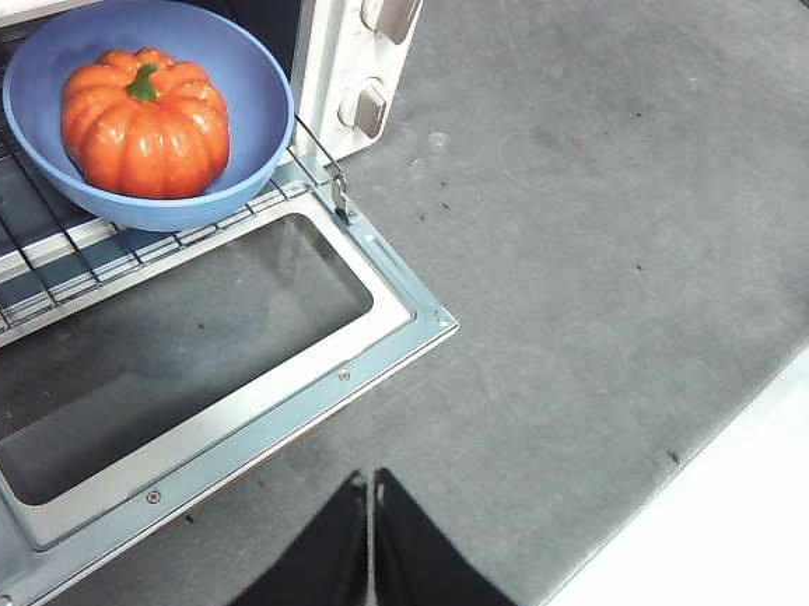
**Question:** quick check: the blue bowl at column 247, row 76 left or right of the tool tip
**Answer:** left

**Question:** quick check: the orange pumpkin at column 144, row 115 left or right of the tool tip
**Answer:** left

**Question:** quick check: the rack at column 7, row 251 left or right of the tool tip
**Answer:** left

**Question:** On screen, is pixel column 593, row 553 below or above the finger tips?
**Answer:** Below.

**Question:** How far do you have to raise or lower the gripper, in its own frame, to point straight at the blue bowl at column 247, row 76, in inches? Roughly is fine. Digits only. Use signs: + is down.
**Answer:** -3

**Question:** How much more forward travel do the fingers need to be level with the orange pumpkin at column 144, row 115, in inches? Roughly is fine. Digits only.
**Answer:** 8

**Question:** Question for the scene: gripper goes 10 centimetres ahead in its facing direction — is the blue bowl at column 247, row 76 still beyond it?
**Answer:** Yes.

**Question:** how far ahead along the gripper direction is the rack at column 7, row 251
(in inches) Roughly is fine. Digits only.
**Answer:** 11

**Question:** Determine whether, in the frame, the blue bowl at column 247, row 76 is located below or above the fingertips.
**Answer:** Above.

